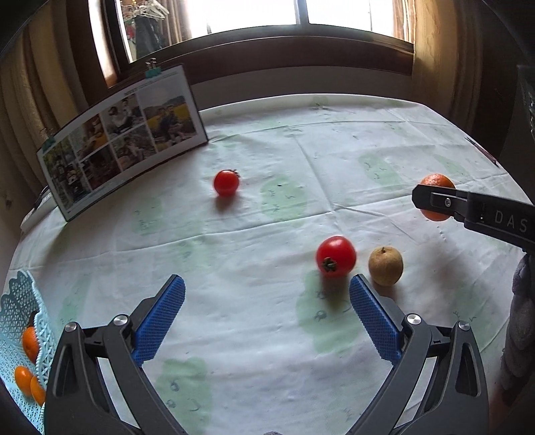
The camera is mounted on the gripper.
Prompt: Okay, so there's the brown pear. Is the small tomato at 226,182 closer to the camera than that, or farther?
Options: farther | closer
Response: farther

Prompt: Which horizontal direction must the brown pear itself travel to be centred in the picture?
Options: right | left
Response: left

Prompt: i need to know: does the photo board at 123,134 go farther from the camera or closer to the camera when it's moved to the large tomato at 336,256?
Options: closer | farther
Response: closer

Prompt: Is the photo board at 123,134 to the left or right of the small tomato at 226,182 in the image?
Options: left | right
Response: left

